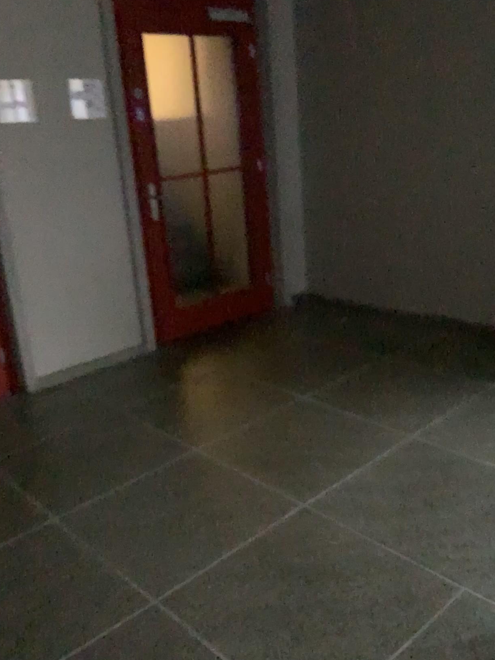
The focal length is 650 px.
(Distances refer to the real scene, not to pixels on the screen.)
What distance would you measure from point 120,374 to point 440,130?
2.49 meters

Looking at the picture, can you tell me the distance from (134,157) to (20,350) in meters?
1.37

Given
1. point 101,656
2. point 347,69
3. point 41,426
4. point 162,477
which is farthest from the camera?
point 347,69

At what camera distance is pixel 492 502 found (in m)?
2.42

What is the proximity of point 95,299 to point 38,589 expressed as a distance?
7.05 ft

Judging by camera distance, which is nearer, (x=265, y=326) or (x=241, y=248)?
(x=265, y=326)

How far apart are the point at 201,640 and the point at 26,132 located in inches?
109

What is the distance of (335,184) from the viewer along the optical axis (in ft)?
15.6

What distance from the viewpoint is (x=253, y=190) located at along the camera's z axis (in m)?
4.80

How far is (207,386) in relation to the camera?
365cm

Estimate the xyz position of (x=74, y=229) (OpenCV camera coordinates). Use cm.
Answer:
(-102, -59, 384)

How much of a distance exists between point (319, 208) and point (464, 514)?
3.05 m

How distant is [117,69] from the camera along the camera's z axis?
3.83 meters

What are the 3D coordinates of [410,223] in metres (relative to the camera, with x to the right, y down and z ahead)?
(1.10, -0.72, 4.35)

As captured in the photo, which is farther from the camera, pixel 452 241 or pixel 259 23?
pixel 259 23

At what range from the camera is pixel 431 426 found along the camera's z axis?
9.88 ft

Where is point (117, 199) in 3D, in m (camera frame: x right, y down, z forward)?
(-0.81, -0.81, 4.01)

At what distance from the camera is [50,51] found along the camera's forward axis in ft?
11.6

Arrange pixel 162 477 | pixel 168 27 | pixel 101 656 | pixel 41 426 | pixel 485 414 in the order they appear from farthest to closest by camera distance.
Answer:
pixel 168 27
pixel 41 426
pixel 485 414
pixel 162 477
pixel 101 656

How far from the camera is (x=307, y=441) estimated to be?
297 centimetres

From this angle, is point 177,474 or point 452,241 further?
point 452,241

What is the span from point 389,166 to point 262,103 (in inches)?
41.2

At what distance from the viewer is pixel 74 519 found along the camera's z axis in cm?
252
